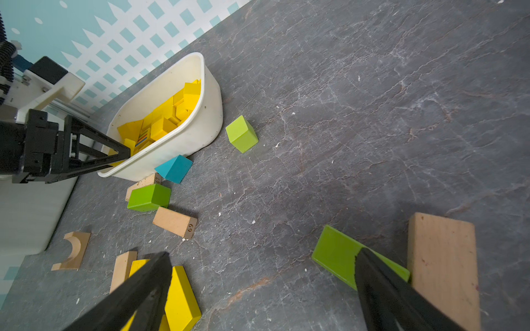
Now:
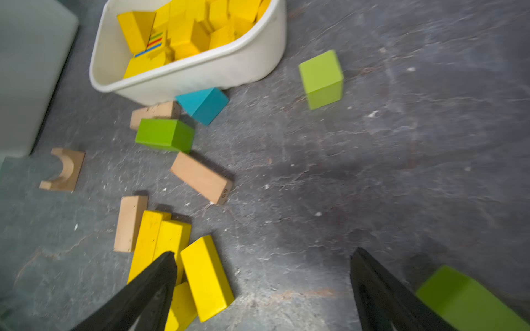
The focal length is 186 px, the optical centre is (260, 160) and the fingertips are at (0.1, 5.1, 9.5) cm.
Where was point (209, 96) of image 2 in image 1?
[176, 162]
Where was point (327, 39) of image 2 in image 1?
[247, 108]
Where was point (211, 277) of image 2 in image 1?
[182, 301]
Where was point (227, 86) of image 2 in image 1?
[189, 153]
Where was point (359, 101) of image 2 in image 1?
[269, 139]
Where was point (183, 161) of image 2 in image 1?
[161, 212]
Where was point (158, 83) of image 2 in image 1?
[141, 162]
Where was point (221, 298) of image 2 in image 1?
[190, 318]
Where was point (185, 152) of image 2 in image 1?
[163, 206]
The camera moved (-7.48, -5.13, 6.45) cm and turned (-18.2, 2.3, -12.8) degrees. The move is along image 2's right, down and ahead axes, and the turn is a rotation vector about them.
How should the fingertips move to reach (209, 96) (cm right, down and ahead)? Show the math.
Match in image 1: (176, 162)
Lens distortion: small
Without the rotation = (176, 162) rotated by (18.2, -2.3, 12.8) degrees = (170, 79)
Parallax in x = 170 - 209 = -39 px
Pixels from centre = 170 - 260 = -90 px
Depth = (focal length · move right - pixels from centre · move ahead) / parallax = (186 · (-7.48) - (-90) · 6.45) / (-39) = (-1391.28 - (-580.5)) / (-39) = -810.78 / (-39) = 20.8 cm
Right of the camera ≈ -5.7 cm
Down from the camera ≈ -6.6 cm
Offset = (right, down, depth) - fingertips = (-5.7, -6.6, 20.8) - (0.1, 5.1, 9.5) = (-5.8, -11.7, 11.3) cm
Would the fingertips close on that exact spot? no
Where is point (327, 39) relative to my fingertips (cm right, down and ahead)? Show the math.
Match in image 1: (247, 108)
Lens distortion: small
Without the rotation = (247, 108) rotated by (18.2, -2.3, 12.8) degrees = (258, 33)
Parallax in x = 258 - 327 = -69 px
Pixels from centre = 258 - 260 = -2 px
Depth = (focal length · move right - pixels from centre · move ahead) / parallax = (186 · (-7.48) - (-2) · 6.45) / (-69) = (-1391.28 - (-12.9)) / (-69) = -1378.38 / (-69) = 20.0 cm
Right of the camera ≈ 7.3 cm
Down from the camera ≈ -12.2 cm
Offset = (right, down, depth) - fingertips = (7.3, -12.2, 20.0) - (0.1, 5.1, 9.5) = (7.2, -17.3, 10.5) cm
Would the fingertips close on that exact spot? no
